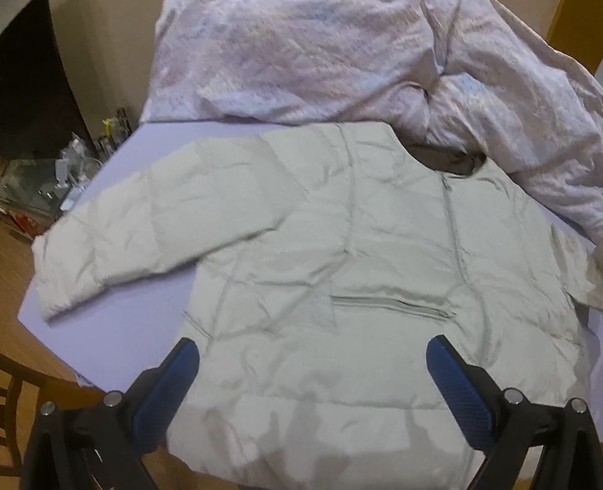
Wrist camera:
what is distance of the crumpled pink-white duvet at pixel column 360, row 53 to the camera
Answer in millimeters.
378 millimeters
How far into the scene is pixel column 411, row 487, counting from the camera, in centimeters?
14.8 centimeters
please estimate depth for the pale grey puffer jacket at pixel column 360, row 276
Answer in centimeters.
25.3 centimeters
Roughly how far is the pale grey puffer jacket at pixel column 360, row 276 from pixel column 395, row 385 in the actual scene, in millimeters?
106 millimeters
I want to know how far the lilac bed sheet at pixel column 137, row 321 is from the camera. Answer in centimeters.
26.5 centimeters
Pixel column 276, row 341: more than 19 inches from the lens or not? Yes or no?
no
